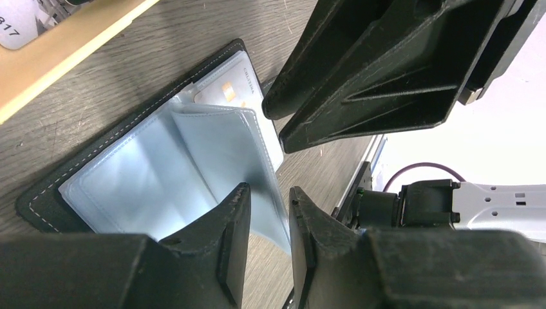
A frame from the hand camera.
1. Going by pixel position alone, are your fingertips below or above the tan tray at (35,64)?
below
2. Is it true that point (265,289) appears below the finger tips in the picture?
yes
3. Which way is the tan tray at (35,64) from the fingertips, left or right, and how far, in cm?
left by 6.5 cm
